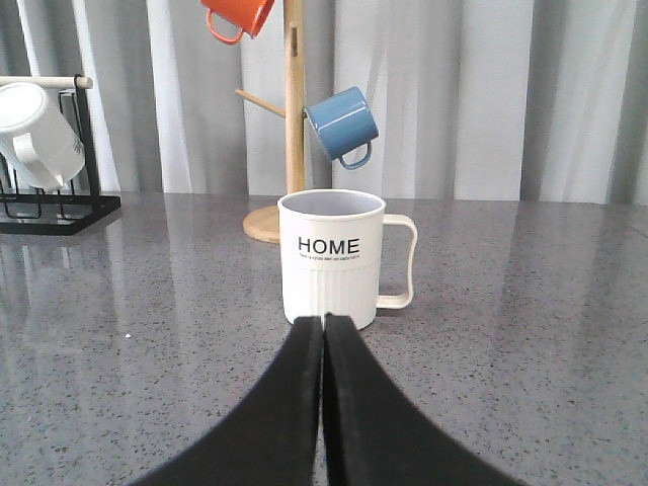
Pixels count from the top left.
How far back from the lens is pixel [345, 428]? 7.0 cm
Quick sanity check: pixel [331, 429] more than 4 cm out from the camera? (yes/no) Yes
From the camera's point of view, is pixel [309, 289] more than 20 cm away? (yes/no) Yes
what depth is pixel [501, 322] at 40.1 cm
